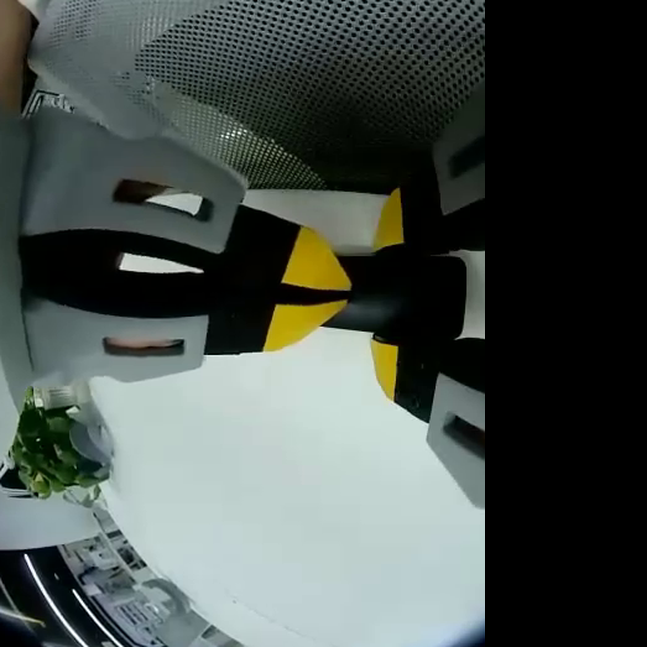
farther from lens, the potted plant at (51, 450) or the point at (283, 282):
The potted plant at (51, 450).
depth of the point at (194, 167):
6 cm.
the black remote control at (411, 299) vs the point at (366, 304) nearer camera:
The black remote control at (411, 299).
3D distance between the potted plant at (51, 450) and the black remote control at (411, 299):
70 cm.
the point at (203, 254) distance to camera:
8 cm.
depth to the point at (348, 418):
14 cm.
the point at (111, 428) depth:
45 cm.
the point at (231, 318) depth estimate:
9 cm.
